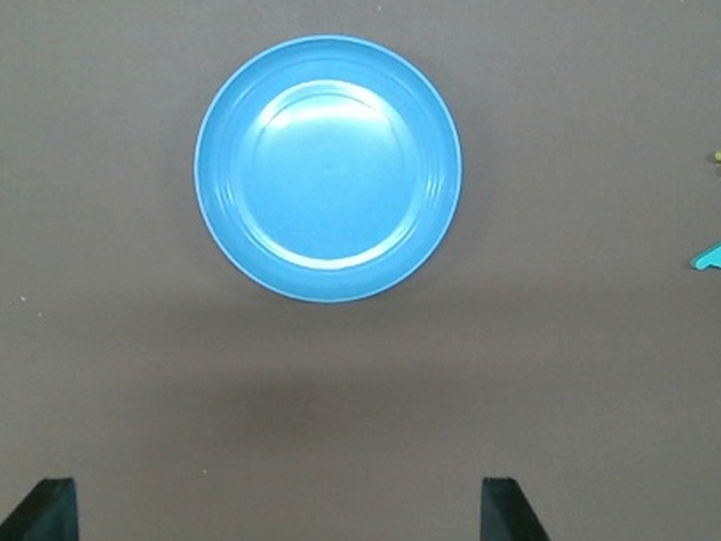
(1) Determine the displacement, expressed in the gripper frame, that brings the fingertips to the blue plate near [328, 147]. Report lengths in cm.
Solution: 1.3 centimetres right; 9.7 centimetres up; 36.6 centimetres forward
